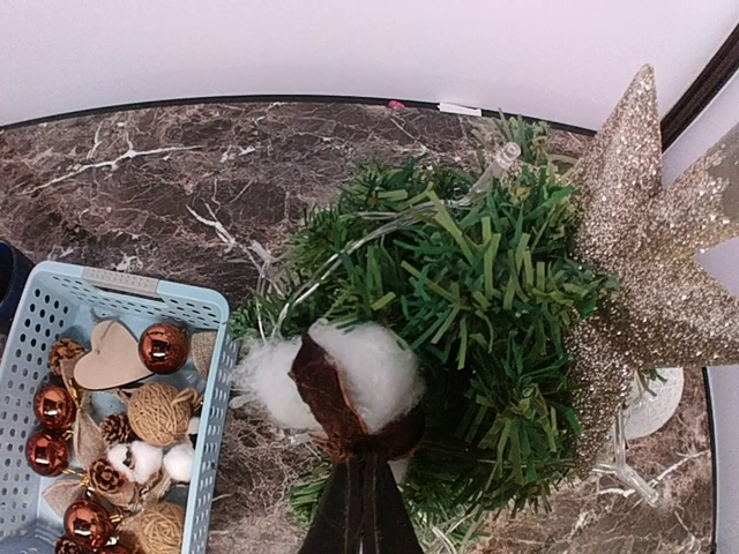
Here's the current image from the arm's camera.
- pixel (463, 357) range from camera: 8.4 cm.
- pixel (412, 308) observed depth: 9.8 cm.
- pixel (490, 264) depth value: 8.0 cm.
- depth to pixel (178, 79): 46.5 cm.
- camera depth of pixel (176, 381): 32.8 cm.
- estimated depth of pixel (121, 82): 45.6 cm.
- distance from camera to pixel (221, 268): 38.2 cm.
